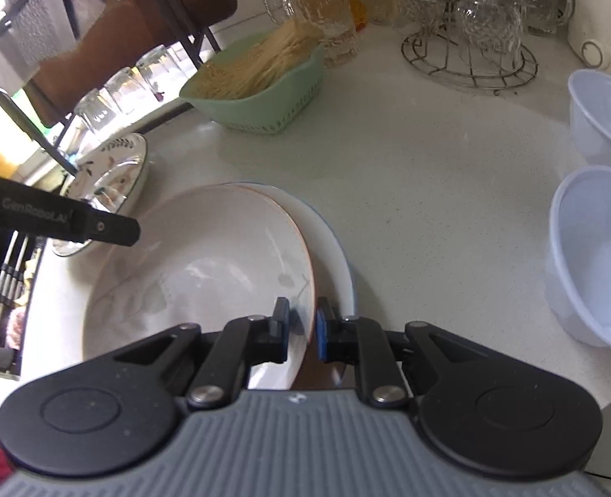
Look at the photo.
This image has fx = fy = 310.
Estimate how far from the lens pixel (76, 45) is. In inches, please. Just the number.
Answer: 9.9
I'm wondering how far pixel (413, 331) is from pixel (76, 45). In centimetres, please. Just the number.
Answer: 47.0
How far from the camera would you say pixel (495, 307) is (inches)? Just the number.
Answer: 6.4
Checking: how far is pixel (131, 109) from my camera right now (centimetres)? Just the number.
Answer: 40.1
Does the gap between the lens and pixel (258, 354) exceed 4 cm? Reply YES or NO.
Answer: YES
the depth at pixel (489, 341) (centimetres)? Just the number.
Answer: 15.6
